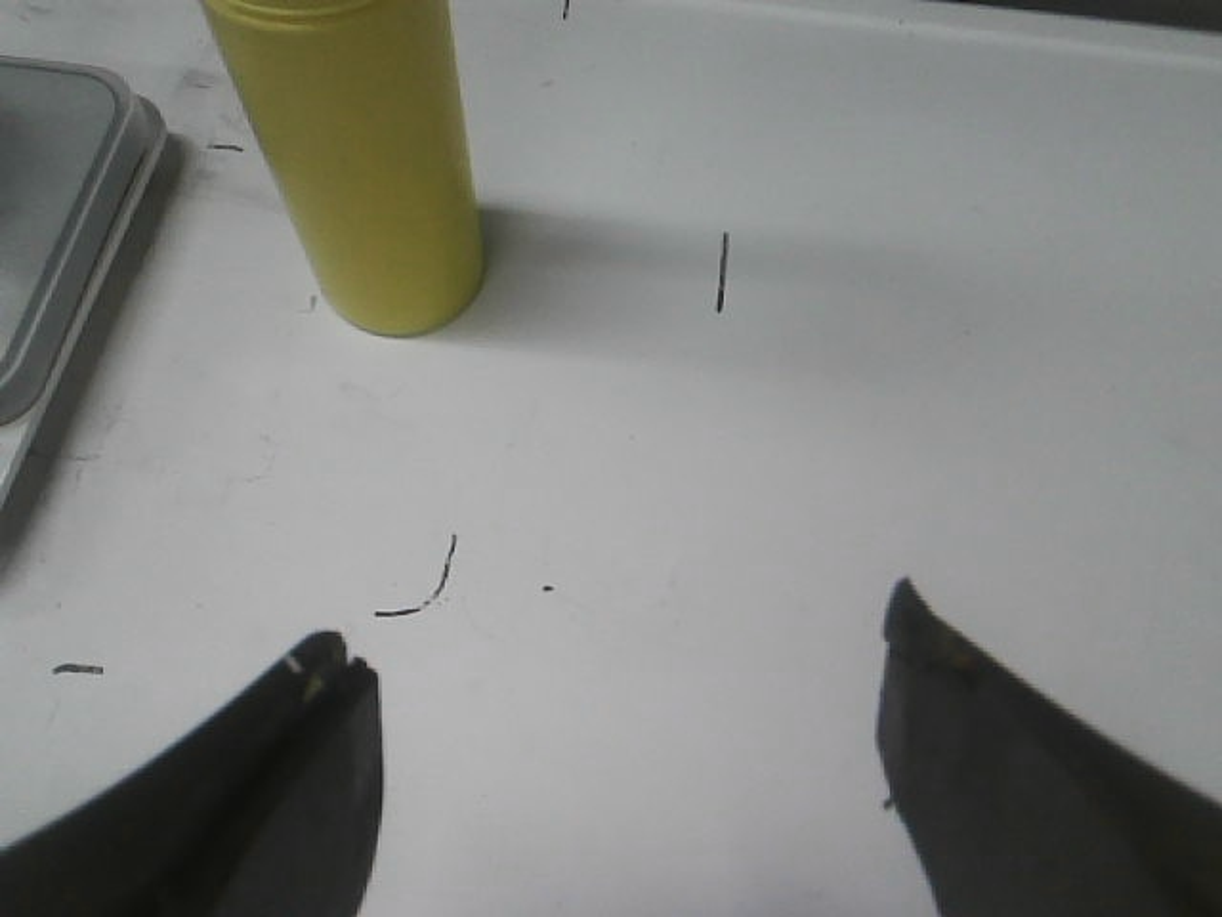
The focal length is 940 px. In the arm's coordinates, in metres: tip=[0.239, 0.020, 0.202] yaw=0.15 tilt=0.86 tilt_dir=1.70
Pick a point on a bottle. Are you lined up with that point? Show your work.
Bottle: at (346, 85)
Going straight down, the gripper lands at: (620, 843)
Gap right in the image ≈ -0.067 m
Gap up in the image ≈ 0.168 m
Image right, in the arm's axes = (cos(yaw), sin(yaw)) = (cos(0.15), sin(0.15)) = (0.989, 0.149)
Image up, in the arm's axes = (-sin(yaw), cos(yaw)) = (-0.149, 0.989)
Move = gap right × image right + gap up × image up = -0.067 × (0.989, 0.149) + 0.168 × (-0.149, 0.989) = (-0.091, 0.156) m
New position = tip + move = (0.239, 0.020) + (-0.091, 0.156) = (0.148, 0.176) m
Length of the move = √((-0.091)² + 0.156²) = 0.181 m
Lined up (within 0.02 m)? 0.181 ≥ 0.02, so no
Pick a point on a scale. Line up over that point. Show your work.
Scale: at (83, 142)
Going straight down, the gripper lands at: (620, 843)
Gap right in the image ≈ -0.186 m
Gap up in the image ≈ 0.229 m
Image right, in the arm's axes = (cos(yaw), sin(yaw)) = (cos(0.15), sin(0.15)) = (0.989, 0.149)
Image up, in the arm's axes = (-sin(yaw), cos(yaw)) = (-0.149, 0.989)
Move = gap right × image right + gap up × image up = -0.186 × (0.989, 0.149) + 0.229 × (-0.149, 0.989) = (-0.218, 0.199) m
New position = tip + move = (0.239, 0.020) + (-0.218, 0.199) = (0.021, 0.219) m
Length of the move = √((-0.218)² + 0.199²) = 0.295 m
Lined up before moving (within 0.02 m)? 0.295 ≥ 0.02, so no
